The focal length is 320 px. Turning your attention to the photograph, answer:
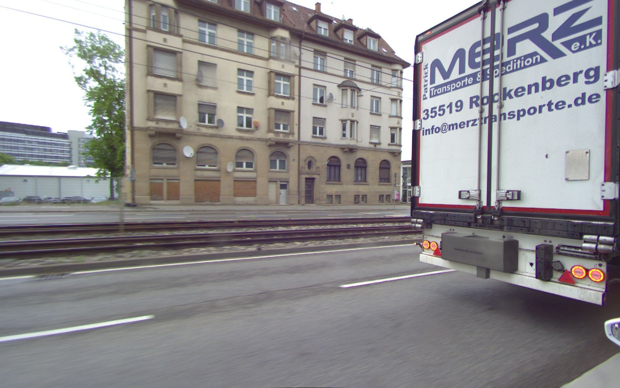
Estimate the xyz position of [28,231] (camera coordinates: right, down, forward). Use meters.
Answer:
(-8.40, 1.01, 9.41)

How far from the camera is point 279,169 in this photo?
30411 mm

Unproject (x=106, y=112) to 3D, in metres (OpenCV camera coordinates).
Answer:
(-23.55, -9.27, 36.40)

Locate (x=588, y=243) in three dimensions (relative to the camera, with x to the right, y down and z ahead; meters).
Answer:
(2.39, 0.40, 2.75)

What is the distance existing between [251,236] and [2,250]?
532 centimetres

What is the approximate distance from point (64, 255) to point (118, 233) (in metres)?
3.14

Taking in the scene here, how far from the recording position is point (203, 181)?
88.8ft

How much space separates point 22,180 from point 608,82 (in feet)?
270

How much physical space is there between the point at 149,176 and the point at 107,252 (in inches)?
792

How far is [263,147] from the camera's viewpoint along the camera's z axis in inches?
1160

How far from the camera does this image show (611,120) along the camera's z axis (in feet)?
9.68

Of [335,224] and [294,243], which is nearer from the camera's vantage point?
[294,243]

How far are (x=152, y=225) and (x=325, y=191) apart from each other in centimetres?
2316

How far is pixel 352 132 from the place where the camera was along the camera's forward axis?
111 feet

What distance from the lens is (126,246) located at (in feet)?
24.9

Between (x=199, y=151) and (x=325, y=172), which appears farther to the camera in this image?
(x=325, y=172)

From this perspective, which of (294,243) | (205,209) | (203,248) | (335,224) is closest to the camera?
(203,248)

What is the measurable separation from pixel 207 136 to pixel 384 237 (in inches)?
823

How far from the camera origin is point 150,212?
18188mm

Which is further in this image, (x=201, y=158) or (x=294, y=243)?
(x=201, y=158)

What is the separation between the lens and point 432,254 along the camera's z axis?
13.1ft

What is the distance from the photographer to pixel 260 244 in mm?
8500

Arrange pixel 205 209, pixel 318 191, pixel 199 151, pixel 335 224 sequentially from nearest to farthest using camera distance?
1. pixel 335 224
2. pixel 205 209
3. pixel 199 151
4. pixel 318 191
